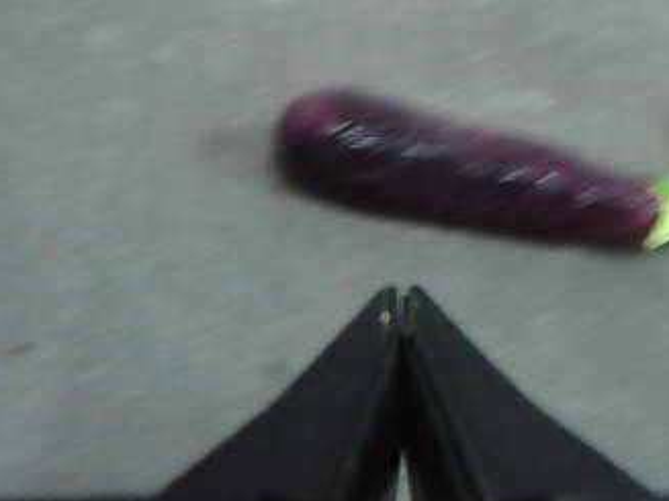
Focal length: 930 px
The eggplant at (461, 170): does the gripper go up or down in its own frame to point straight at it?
Shift down.
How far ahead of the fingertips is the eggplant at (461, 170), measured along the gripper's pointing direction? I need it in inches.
Approx. 7.9 in.
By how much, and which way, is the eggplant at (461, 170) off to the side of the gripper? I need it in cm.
My estimate is 2.3 cm right.
